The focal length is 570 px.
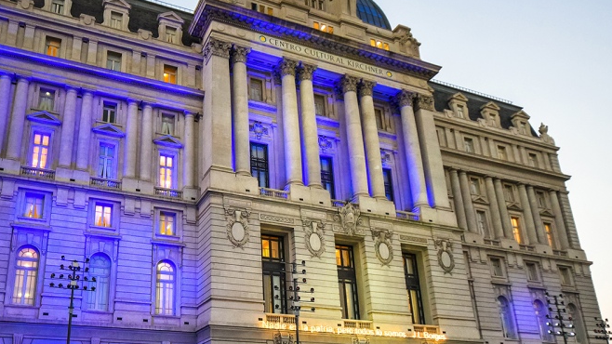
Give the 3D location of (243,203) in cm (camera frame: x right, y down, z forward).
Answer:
(-443, 218, 3935)

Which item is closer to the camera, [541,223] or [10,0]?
[10,0]

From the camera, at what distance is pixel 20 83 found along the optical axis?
126 ft

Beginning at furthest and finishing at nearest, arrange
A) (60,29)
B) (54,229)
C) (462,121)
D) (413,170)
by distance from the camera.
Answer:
(462,121) > (413,170) > (60,29) > (54,229)

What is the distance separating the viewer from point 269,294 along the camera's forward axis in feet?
130

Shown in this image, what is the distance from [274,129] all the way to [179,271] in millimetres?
14099

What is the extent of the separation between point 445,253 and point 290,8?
24.1m

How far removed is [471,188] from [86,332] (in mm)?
39046

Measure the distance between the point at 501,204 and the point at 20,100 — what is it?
44702 mm

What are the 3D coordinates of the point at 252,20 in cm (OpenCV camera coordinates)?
(-441, -1213, 4635)

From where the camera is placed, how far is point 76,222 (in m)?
35.7

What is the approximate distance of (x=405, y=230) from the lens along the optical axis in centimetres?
4520

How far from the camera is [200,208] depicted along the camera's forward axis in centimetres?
4013

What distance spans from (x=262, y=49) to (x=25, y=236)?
23.1 meters

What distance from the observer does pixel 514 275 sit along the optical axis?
5483cm

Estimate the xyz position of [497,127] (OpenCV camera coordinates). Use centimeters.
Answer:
(1987, -454, 6288)

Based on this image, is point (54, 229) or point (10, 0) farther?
point (10, 0)

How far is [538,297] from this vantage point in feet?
183

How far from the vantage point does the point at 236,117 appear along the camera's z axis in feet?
140

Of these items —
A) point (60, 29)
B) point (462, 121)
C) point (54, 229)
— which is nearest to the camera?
point (54, 229)

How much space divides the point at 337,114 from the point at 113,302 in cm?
2450

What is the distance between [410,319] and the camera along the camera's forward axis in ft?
139

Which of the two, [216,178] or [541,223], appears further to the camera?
[541,223]
